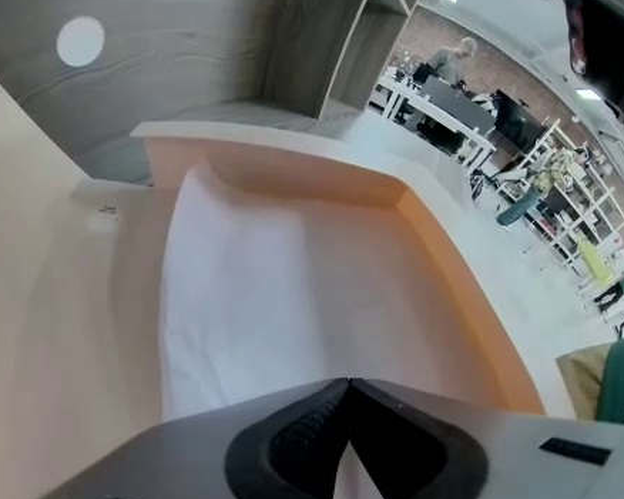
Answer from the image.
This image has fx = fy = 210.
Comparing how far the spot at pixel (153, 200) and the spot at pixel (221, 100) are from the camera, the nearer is the spot at pixel (153, 200).
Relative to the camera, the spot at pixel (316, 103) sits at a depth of 328 millimetres.
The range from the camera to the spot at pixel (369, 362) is 114 millimetres.
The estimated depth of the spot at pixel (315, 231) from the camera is 167 millimetres.
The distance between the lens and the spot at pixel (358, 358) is 114 millimetres.
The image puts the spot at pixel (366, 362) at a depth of 113 millimetres.
